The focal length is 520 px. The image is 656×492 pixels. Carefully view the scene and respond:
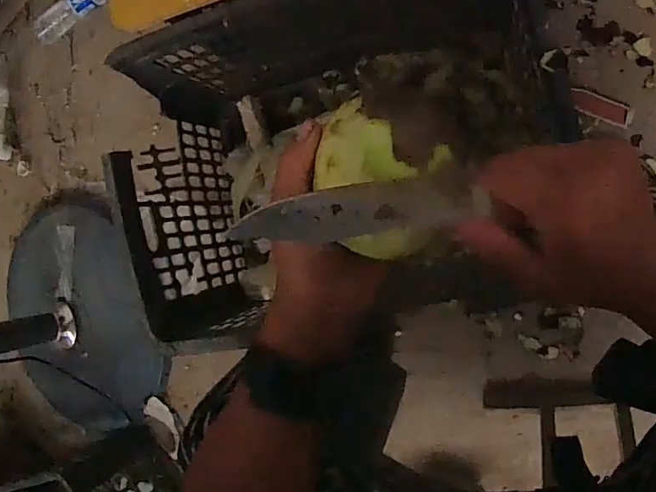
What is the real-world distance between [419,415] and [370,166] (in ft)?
1.973

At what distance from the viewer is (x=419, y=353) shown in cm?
75.2

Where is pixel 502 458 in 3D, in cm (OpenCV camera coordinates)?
(24.1, 32.2, 69.5)

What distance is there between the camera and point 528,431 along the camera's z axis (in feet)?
2.239

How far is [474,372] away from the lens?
0.716 meters

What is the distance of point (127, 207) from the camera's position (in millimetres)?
570

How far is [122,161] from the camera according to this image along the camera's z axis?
579mm

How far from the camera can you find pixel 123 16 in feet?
1.730

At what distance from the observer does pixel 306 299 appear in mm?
301

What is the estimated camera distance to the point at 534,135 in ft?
2.070

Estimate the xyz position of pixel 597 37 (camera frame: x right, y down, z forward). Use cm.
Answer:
(38.5, -30.5, 63.8)

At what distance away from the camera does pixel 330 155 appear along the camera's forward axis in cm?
25.5

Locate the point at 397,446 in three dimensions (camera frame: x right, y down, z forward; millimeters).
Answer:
(97, 317, 774)
